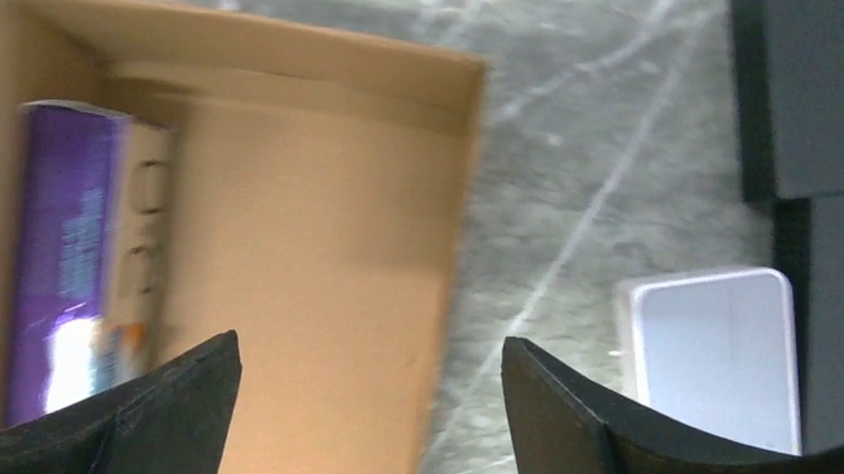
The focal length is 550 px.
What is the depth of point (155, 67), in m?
0.259
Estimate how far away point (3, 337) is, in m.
0.220
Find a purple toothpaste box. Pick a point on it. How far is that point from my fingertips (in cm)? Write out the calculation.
Where the fingertips would meet: pixel (370, 348), depth ≈ 14.9 cm
Purple toothpaste box: pixel (97, 155), depth ≈ 21.7 cm
Ahead = object depth − fingertip depth = 21.7 − 14.9 = 6.8 cm
Right of the fingertips ≈ -11.2 cm
Down from the fingertips ≈ -6.8 cm
Total distance = √(ahead² + right² + down²) = √(6.8² + (-11.2)² + (-6.8)²) = 14.8 cm
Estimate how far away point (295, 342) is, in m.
0.273
